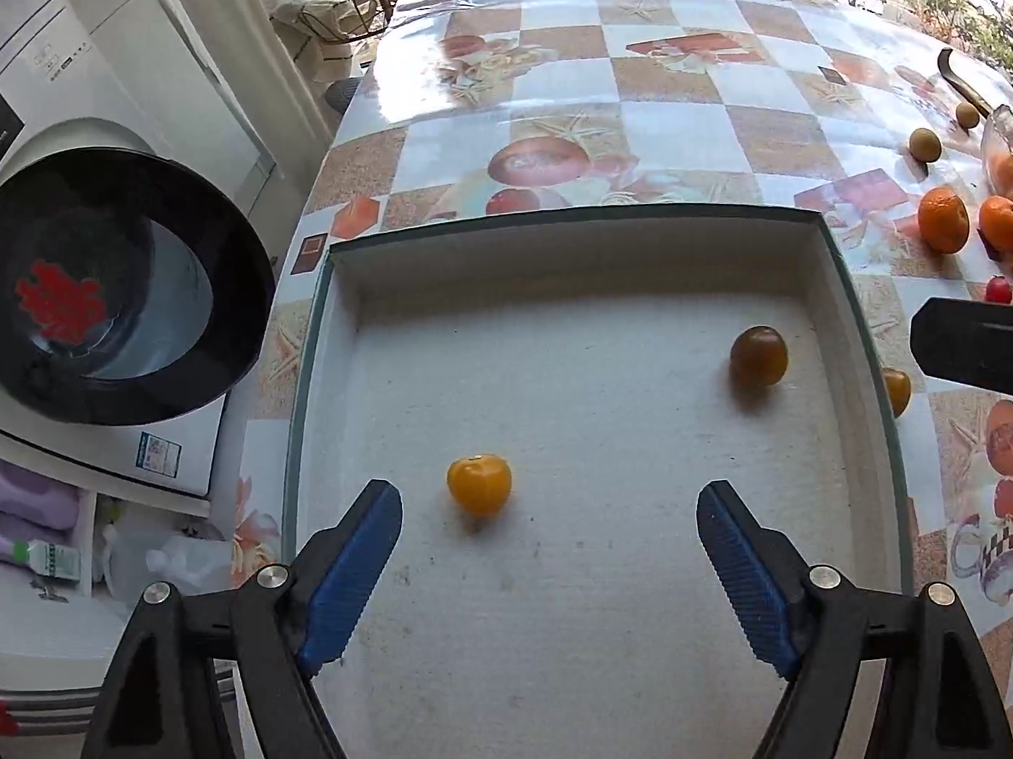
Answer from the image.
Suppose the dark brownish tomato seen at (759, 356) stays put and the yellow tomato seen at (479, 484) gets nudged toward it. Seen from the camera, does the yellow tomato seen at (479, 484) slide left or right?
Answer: Right
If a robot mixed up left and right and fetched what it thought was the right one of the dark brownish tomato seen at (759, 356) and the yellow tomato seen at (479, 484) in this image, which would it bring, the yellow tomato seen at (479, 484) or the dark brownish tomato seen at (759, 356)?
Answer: The yellow tomato
